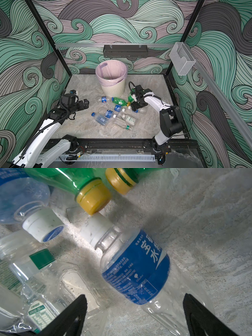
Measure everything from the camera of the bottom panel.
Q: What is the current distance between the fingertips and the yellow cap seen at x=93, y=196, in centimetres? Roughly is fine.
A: 9 cm
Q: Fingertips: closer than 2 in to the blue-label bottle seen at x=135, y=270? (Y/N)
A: Y
